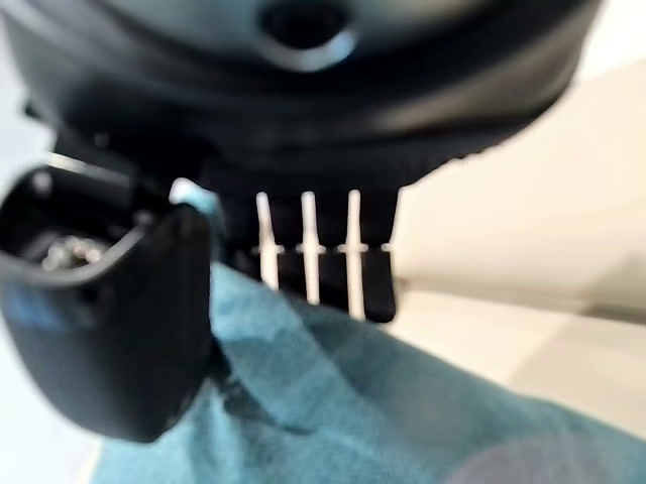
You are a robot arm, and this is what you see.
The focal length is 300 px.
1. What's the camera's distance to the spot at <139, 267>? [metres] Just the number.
0.069
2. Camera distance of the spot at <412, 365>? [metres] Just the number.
0.092
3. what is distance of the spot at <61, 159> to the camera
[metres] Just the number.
0.069
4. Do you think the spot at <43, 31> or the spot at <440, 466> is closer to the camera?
spot at <43, 31>
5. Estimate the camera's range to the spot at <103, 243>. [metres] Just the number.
0.070
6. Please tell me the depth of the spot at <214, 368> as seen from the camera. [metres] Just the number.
0.099
